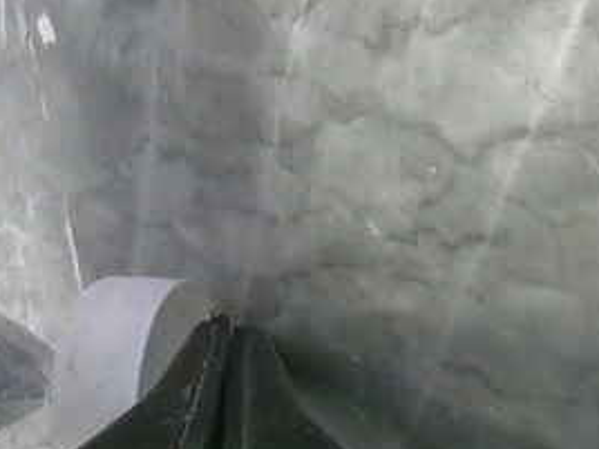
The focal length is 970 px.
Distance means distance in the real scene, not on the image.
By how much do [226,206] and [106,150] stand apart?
3.8 centimetres

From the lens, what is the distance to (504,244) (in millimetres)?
103

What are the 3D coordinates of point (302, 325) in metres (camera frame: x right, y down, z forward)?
(0.000, 0.014, 0.140)

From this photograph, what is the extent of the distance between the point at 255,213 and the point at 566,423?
0.181 ft

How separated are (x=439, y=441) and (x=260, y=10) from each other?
0.059 metres

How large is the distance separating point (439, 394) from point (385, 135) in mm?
33

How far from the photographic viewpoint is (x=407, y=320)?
0.393ft

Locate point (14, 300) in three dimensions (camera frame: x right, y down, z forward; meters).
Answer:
(-0.074, 0.020, 0.251)

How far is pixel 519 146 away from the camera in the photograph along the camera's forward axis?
9.6cm

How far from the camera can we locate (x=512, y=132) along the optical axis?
9.6 centimetres

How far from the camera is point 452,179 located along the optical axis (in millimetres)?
105

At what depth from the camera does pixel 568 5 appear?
3.38 inches

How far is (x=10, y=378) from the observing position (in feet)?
0.472

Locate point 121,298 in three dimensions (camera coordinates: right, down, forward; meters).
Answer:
(-0.028, 0.012, 0.154)

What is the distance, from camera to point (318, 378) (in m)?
0.142

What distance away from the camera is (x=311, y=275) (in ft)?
0.440
